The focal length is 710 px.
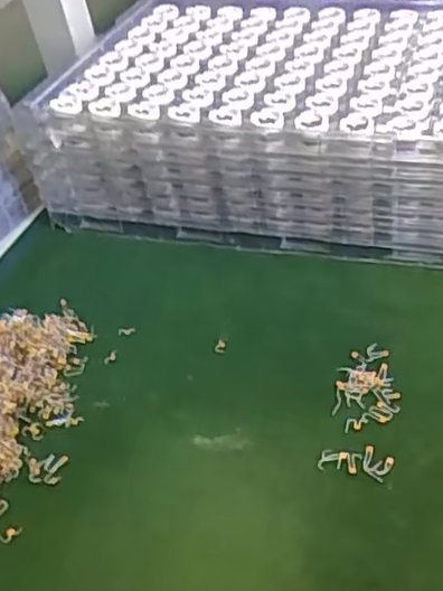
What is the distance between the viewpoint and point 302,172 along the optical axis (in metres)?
0.49

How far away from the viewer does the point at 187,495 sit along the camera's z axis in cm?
37.8

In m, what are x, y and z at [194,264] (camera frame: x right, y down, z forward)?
(-0.020, -0.022, 0.547)

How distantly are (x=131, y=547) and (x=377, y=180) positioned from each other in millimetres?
279

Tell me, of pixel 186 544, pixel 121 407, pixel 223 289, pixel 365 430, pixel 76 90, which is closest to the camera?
pixel 186 544

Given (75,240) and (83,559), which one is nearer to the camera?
(83,559)

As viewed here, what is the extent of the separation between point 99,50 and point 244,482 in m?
0.41

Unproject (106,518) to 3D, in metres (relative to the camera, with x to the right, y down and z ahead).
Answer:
(-0.061, 0.119, 0.373)

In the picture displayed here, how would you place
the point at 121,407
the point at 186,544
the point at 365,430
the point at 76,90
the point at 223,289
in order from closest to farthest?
the point at 186,544, the point at 365,430, the point at 121,407, the point at 223,289, the point at 76,90

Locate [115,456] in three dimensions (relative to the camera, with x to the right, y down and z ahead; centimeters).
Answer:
(-6.0, 9.3, 40.9)

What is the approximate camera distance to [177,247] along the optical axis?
56.1 centimetres

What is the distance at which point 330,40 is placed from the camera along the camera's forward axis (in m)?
0.61

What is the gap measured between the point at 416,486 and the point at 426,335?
0.12 metres

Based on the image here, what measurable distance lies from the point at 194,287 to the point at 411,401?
184 mm

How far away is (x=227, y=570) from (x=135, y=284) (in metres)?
0.24

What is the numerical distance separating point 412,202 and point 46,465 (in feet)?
0.94

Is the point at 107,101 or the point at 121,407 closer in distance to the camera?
the point at 121,407

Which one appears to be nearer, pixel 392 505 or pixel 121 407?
pixel 392 505

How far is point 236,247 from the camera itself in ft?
1.80

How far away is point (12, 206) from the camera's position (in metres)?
0.61

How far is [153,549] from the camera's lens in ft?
1.16

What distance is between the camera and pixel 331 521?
356mm

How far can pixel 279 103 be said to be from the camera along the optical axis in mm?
521
